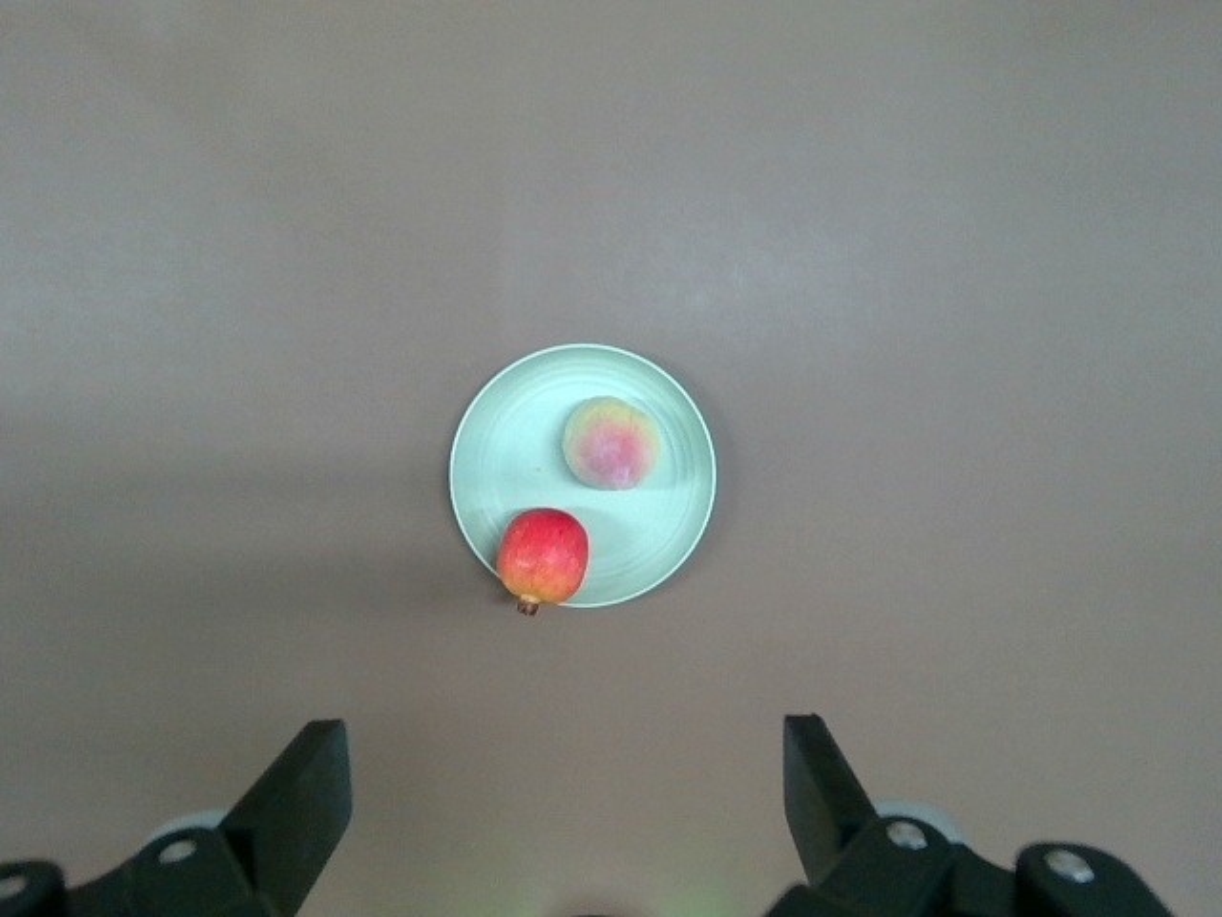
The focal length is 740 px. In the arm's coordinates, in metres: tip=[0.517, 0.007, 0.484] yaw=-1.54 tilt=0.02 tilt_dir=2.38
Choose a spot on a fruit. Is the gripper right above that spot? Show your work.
Fruit: at (545, 545)
Going straight down, the gripper lands at: (603, 467)
Error right in the picture ~ -0.047 m
Error up in the picture ~ -0.061 m
Picture right, in the arm's axes = (cos(yaw), sin(yaw)) = (cos(-1.54), sin(-1.54)) = (0.031, -1.000)
Picture up, in the arm's axes = (-sin(yaw), cos(yaw)) = (1.000, 0.031)
Move = error right * picture right + error up * picture up = -0.047 * (0.031, -1.000) + (-0.061) * (1.000, 0.031) = (-0.062, 0.045) m
Target = tip + move = (0.517, 0.007) + (-0.062, 0.045) = (0.455, 0.052) m
Distance to move = sqrt((-0.062)**2 + 0.045**2) = 0.077 m
Lined up (within 0.02 m)? 0.077 >= 0.02, so no
